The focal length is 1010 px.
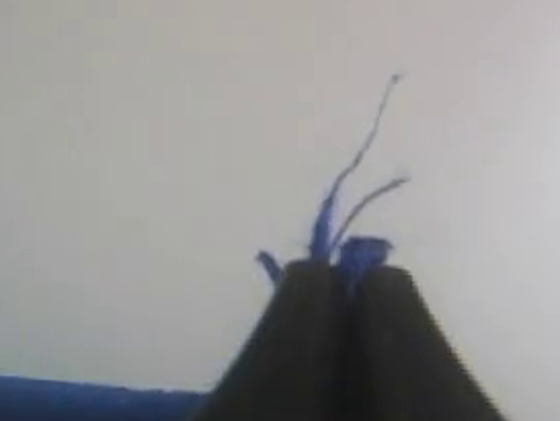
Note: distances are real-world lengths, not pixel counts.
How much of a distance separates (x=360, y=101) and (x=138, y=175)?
0.410 feet

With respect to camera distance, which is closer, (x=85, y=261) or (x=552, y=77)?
(x=85, y=261)

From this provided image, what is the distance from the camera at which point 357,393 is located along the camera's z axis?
0.100 metres

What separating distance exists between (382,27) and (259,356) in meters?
0.489

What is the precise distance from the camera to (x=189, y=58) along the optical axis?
0.536 m

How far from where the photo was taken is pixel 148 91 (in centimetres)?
52.0

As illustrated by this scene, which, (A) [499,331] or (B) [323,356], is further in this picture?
(A) [499,331]

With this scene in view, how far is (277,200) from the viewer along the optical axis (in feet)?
1.627

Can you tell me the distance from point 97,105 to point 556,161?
0.241m

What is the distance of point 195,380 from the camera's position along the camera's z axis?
0.442 meters

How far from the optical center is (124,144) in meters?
0.500

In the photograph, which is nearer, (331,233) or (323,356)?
(323,356)

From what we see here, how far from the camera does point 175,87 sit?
20.62 inches

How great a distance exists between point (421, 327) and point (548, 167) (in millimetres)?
448

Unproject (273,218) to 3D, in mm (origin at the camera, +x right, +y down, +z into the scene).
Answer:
(-3, 4, 490)

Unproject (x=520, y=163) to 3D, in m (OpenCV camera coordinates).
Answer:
(0.126, -0.024, 0.528)

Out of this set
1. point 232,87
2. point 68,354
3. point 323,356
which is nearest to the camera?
point 323,356

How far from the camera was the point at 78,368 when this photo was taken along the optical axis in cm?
43.8

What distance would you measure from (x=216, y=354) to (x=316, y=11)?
214mm

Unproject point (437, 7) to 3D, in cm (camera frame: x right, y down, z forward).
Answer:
(9.3, -11.9, 58.2)

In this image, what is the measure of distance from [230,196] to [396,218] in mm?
82

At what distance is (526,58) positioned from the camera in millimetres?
569

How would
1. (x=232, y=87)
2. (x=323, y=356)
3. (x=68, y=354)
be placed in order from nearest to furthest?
1. (x=323, y=356)
2. (x=68, y=354)
3. (x=232, y=87)
